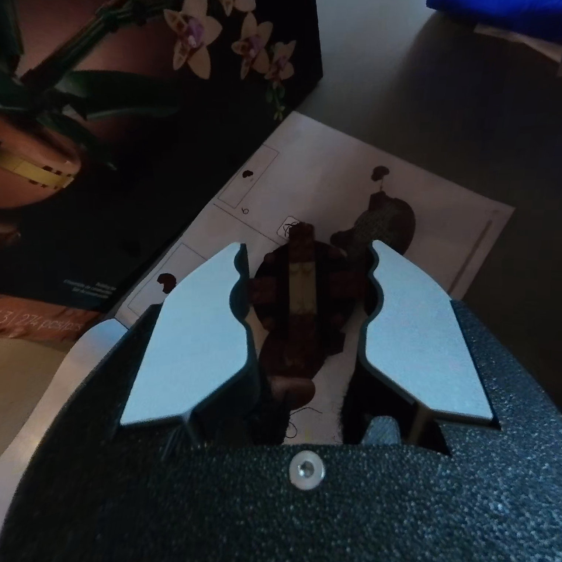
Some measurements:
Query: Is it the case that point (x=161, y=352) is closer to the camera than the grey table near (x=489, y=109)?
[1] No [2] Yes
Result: 2
